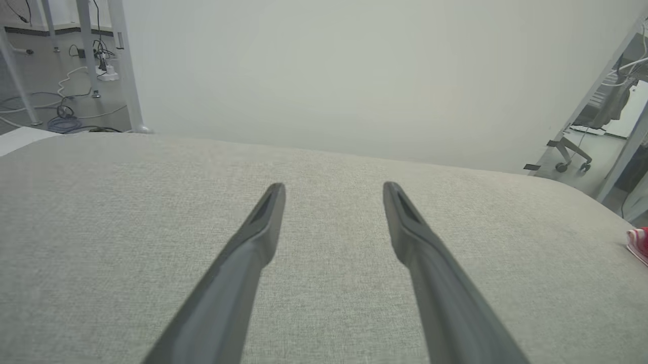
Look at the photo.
In this image, the depth of the point at [144, 301] is roughly 17.4 cm.
The distance from the camera to the point at [464, 145] is 73.0 cm.
The point at [302, 187] sits 31.7 cm from the camera.
As far as I can tell, the point at [574, 61] is 60.6 cm from the camera.
The point at [498, 263] lies at roughly 26.8 cm from the camera.
The point at [368, 189] and the point at [462, 210] are 13.5 cm apart.
The point at [462, 210] is at a depth of 34.1 cm.
From where the picture was taken, the point at [368, 189] is about 34.3 cm away.
